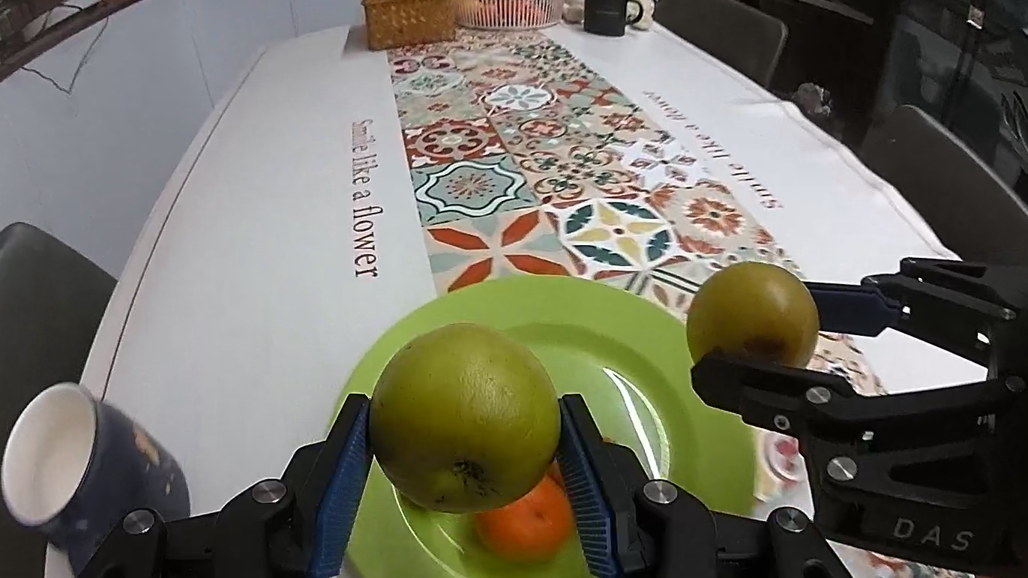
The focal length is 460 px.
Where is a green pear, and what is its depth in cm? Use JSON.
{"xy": [464, 414], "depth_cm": 9.5}
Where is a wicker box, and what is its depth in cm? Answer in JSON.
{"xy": [406, 10], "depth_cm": 69.1}
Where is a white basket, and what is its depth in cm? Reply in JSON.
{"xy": [506, 1], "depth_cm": 72.4}
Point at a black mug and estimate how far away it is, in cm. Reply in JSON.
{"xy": [606, 10], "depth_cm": 72.0}
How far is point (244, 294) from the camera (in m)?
0.325
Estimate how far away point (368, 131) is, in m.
0.498
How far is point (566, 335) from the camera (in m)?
0.268
